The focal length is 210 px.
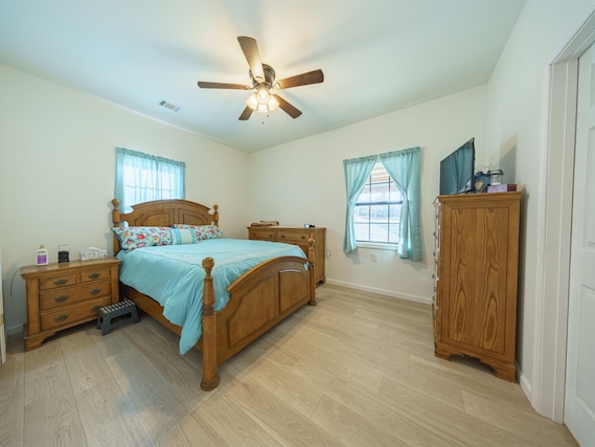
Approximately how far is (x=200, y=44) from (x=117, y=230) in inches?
90.8

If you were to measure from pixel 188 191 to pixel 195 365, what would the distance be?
9.04 feet

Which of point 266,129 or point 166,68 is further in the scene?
point 266,129

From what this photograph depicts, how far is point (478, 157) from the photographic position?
260 centimetres

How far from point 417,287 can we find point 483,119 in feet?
7.03

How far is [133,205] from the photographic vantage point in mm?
2756

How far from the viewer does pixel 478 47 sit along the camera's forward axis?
196 centimetres

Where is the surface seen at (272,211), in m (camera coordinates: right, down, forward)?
(-0.55, -0.24, 4.26)

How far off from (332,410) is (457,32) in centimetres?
295

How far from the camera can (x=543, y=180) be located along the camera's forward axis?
51.1 inches

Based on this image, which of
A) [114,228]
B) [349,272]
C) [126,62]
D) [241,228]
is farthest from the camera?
[241,228]

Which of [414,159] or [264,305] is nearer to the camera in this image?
[264,305]

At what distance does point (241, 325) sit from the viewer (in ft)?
5.42

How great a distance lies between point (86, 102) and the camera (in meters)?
2.35

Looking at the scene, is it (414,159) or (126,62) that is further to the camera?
(414,159)

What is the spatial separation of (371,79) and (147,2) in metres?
2.06

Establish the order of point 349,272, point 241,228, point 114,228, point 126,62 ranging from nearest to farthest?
point 126,62, point 114,228, point 349,272, point 241,228

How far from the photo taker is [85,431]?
3.45 ft

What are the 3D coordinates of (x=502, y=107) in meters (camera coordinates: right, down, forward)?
(1.87, -1.07, 2.05)

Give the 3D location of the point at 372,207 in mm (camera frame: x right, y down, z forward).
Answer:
(1131, -240, 3280)

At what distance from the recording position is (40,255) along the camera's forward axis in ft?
6.25

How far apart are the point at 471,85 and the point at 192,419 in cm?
398

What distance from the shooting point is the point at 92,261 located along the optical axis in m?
2.15
